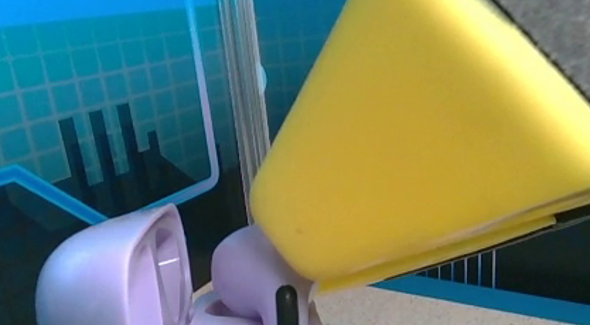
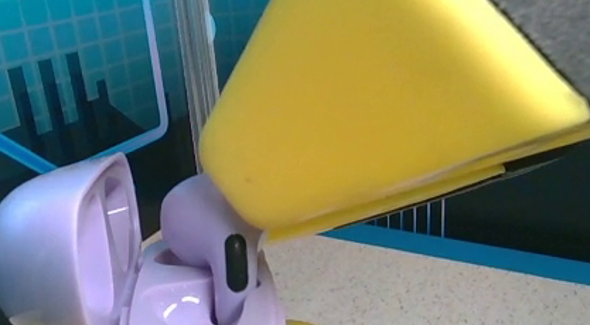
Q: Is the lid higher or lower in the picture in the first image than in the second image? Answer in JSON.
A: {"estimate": "lower"}
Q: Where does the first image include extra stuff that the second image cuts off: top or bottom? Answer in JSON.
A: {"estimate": "top"}
